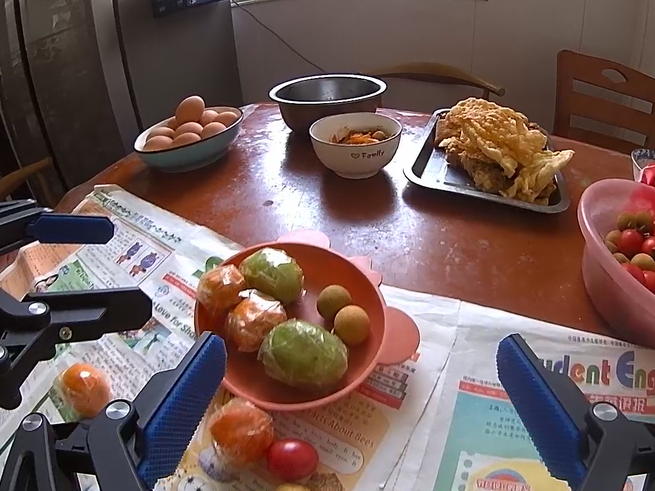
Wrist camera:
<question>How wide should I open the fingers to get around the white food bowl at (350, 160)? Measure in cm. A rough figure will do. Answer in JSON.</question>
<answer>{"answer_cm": 10}</answer>
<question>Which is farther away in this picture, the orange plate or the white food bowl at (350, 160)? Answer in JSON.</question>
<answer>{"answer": "white food bowl"}</answer>
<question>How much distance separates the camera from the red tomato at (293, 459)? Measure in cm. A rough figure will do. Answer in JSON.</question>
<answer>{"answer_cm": 16}</answer>
